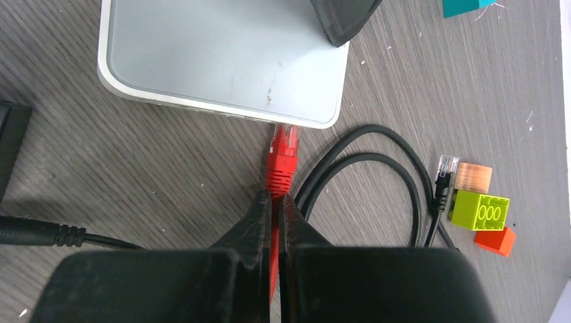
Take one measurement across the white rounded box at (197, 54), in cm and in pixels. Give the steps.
True span ≈ 10.1 cm
Edges: (98, 46), (345, 66)
Span in the image = √((345 − 98)² + (66 − 46)²) = 248 px
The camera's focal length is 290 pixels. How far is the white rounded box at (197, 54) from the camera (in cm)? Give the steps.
Depth = focal length × true span / span in the image = 290 × 10.1 / 248 = 11.8 cm
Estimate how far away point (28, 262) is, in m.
0.104
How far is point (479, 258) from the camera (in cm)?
31.5
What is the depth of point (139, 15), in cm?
9.3
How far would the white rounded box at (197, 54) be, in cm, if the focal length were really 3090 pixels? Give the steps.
Depth = focal length × true span / span in the image = 3090 × 10.1 / 248 = 125.8 cm
